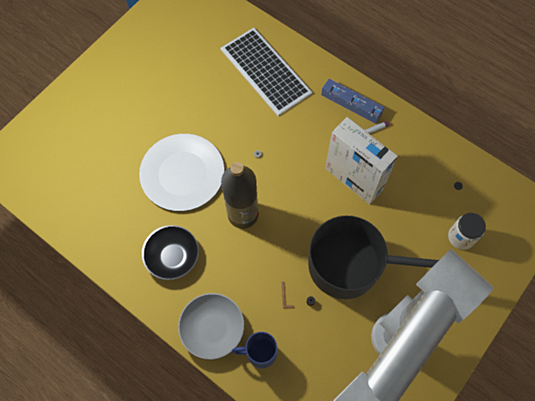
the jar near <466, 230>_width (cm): 7
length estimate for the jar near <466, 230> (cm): 11
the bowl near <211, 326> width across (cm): 17
